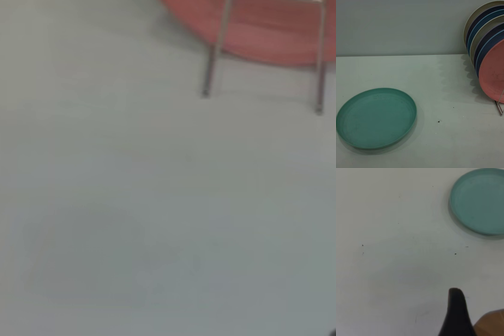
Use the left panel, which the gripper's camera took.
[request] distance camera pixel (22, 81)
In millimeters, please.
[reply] It's about 556 millimeters away.
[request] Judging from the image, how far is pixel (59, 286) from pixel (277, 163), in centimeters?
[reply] Somewhere around 17.4 centimeters.
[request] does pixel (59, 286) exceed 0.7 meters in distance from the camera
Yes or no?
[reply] No
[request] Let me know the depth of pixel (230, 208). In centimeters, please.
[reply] Depth: 49.5 centimeters.
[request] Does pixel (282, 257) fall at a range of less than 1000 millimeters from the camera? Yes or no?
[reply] Yes
